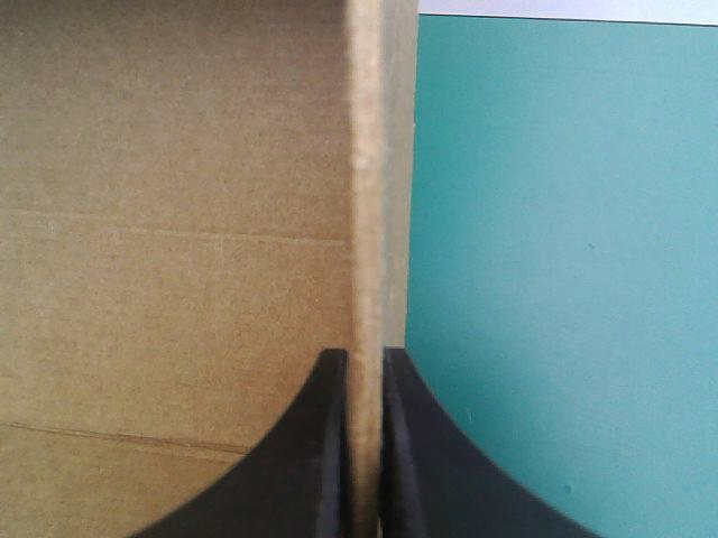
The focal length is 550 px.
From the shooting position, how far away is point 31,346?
0.199 meters

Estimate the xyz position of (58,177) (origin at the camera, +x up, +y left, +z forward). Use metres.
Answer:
(0.022, 0.100, 0.187)

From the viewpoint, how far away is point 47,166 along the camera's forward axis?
0.187 m

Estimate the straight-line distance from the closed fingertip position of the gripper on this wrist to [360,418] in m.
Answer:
0.028

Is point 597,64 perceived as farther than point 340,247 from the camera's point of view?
Yes

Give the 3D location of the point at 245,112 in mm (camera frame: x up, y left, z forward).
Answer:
(42, 36, 178)

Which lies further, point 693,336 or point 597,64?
point 597,64

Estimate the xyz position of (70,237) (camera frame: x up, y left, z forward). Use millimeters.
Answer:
(2, 98, 190)

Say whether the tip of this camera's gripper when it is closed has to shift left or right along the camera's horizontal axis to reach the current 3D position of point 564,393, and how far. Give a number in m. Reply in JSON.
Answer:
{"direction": "right", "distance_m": 0.143}

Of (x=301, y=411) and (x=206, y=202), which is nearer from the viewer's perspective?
(x=301, y=411)

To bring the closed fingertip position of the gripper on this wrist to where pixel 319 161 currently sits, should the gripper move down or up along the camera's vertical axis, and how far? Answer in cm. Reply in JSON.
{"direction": "up", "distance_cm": 5.8}

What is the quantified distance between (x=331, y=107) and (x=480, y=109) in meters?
0.349

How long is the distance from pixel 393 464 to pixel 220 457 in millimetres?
131

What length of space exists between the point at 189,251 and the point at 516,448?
0.973 ft

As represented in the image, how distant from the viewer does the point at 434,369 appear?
1.395ft

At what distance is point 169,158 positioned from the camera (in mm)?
183

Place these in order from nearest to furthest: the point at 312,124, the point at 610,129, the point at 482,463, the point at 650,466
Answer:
the point at 482,463
the point at 312,124
the point at 650,466
the point at 610,129

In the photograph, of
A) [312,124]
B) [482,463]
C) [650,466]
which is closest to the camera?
[482,463]

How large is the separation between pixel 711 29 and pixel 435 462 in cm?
51.7

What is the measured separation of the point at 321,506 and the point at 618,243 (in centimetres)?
40.4

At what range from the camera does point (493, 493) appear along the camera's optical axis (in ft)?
0.226

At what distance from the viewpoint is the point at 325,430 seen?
85 mm

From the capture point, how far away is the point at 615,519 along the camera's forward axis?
355 mm

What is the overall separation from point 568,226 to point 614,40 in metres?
0.179

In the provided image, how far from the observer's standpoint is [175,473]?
0.643 ft

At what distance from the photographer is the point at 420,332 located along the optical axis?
43.9 cm

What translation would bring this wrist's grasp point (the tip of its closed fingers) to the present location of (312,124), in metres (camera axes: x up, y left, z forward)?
(0.070, 0.016, 0.054)
